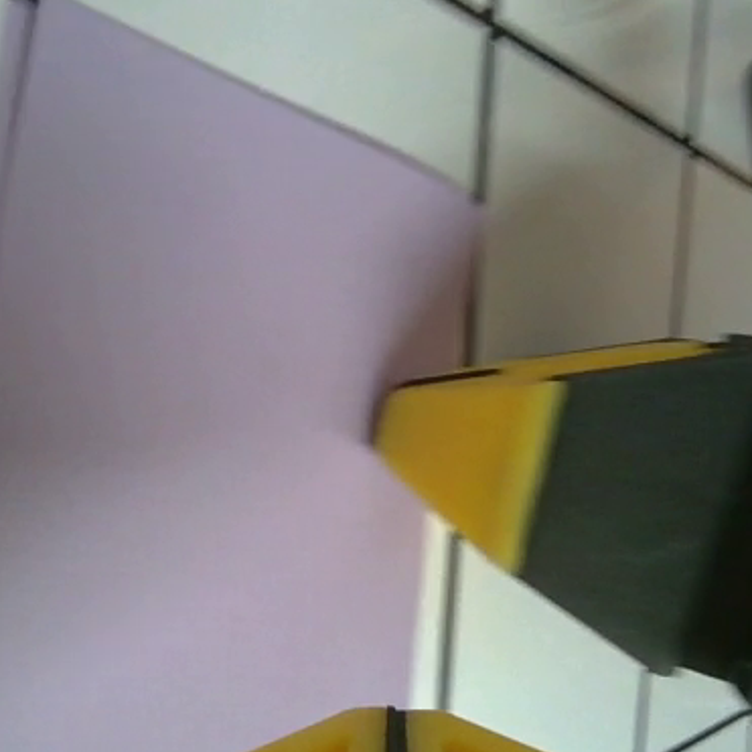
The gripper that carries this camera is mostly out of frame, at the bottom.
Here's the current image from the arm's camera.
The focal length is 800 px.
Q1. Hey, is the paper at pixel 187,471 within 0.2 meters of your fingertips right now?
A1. Yes

